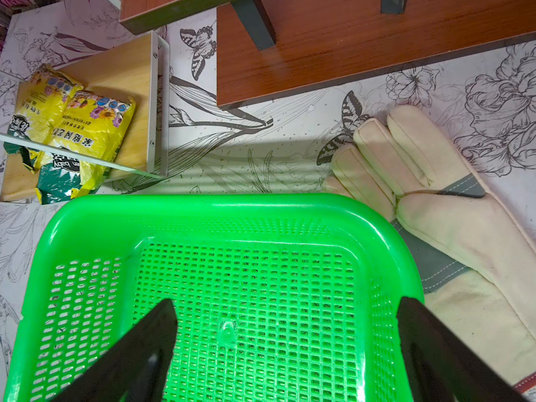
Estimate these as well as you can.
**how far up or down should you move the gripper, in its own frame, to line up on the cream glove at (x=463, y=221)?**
You'd move 5.7 cm down.

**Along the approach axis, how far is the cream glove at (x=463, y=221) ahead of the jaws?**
12.6 cm forward.

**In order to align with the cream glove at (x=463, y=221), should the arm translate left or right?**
The cream glove at (x=463, y=221)? right.

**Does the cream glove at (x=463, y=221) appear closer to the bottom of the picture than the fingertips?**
No.

